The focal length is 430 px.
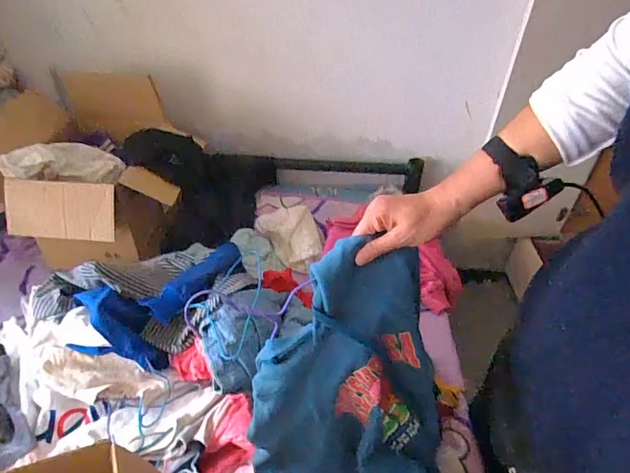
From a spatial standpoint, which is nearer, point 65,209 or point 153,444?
point 153,444

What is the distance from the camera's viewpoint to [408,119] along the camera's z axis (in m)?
1.44

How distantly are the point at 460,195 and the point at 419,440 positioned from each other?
396 mm

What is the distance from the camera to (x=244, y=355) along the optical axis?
0.79 metres

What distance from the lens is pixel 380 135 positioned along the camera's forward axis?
1.48 m

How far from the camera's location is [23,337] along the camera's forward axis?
0.96 m

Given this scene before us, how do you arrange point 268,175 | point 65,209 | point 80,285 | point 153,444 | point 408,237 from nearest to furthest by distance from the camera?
point 408,237, point 153,444, point 80,285, point 65,209, point 268,175

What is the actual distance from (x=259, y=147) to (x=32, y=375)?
957 millimetres

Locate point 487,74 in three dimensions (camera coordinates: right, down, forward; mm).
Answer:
(517, -489, 1329)

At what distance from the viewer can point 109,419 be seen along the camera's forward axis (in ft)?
2.66

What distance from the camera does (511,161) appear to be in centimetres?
49.9

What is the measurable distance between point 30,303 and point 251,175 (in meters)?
0.82

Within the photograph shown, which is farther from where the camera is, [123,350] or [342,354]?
[123,350]

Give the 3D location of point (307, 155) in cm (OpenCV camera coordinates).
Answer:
(-3.0, -28.8, 153.0)

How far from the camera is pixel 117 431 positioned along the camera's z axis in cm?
79.7

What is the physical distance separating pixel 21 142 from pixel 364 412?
1.25m

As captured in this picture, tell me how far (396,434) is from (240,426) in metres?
0.29

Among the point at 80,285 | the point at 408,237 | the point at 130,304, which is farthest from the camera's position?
the point at 80,285

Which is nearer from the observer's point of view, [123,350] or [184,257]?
[123,350]

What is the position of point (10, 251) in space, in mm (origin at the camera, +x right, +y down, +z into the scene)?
(-927, 47, 1261)

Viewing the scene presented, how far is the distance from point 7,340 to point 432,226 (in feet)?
3.34

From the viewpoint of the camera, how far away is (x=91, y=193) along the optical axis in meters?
1.06

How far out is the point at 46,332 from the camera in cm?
89.5
